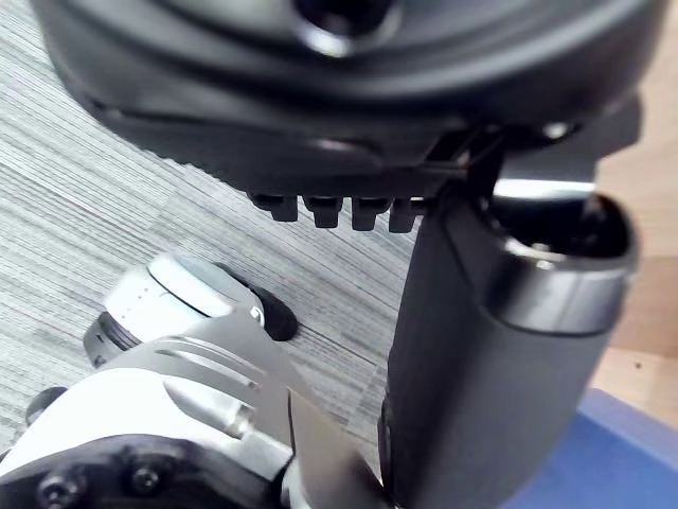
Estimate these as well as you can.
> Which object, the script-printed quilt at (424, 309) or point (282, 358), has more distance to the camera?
Script-printed quilt not visible.
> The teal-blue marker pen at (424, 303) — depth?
Teal-blue marker pen not found.
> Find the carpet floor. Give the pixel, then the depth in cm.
(127, 202), 51.3 cm
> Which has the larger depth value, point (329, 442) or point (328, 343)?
Point (328, 343).
